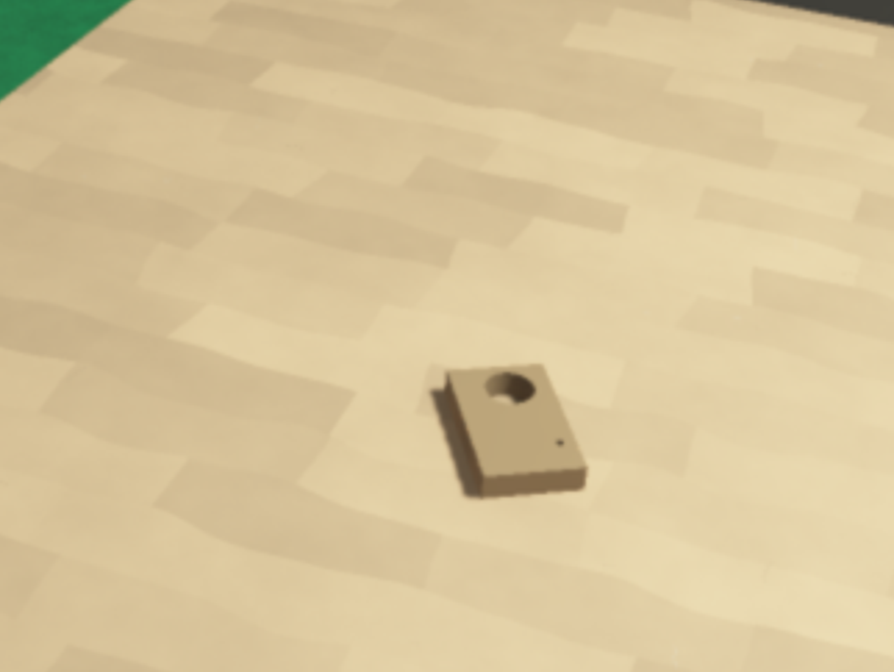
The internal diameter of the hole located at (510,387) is 1.0 inches.
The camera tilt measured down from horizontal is 36°.
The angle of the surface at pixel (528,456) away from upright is 89°.
